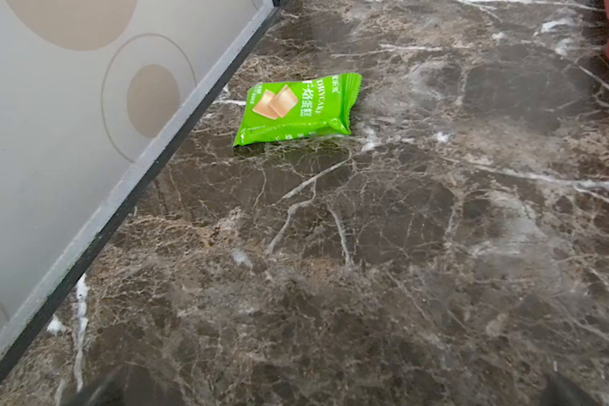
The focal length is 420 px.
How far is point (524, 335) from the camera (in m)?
0.17
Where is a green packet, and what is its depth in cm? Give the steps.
Location: (297, 108)
Edges: (244, 113), (355, 103)
Apparent span = √((355 - 244)² + (113 - 103)²) = 111 px
Physical span ≈ 7.6 cm
Depth = focal length · physical span / apparent span = 420 · 7.6 / 111 = 28.8 cm
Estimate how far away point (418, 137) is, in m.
0.25
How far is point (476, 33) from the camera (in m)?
0.31
